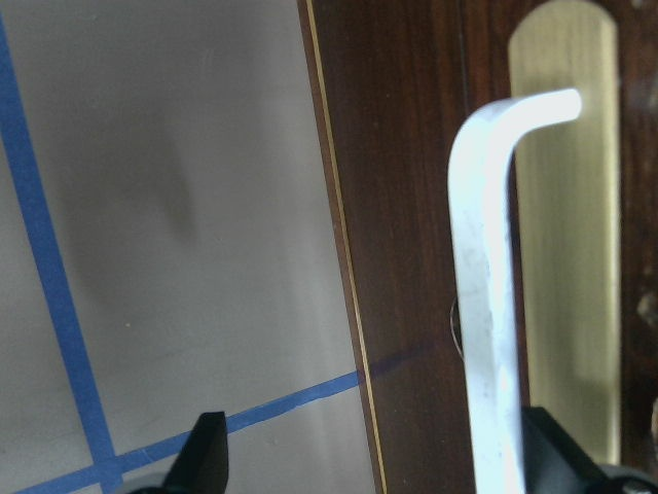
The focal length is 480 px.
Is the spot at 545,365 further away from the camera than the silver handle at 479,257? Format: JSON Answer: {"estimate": true}
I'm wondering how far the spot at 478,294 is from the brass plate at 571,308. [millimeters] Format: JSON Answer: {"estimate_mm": 33}
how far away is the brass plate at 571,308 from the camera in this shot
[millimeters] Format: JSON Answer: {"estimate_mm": 134}
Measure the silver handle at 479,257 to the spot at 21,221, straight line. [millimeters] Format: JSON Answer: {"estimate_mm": 200}
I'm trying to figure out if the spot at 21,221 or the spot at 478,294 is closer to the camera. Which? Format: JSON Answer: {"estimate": "spot at 478,294"}
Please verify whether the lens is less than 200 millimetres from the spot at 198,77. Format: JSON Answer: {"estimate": false}
